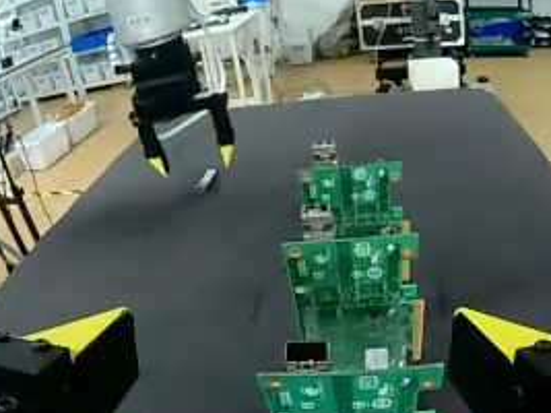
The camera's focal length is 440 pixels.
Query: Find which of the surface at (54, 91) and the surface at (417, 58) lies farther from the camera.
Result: The surface at (54, 91)
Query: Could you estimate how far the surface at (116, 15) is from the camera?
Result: 1.4 feet
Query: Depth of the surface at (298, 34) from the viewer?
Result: 13.2 feet
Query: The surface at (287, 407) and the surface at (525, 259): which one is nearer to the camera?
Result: The surface at (287, 407)
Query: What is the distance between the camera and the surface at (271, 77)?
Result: 11.0 feet
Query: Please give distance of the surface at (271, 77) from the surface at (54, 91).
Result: 9.7 feet
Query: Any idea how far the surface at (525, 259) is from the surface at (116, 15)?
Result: 1.6 feet
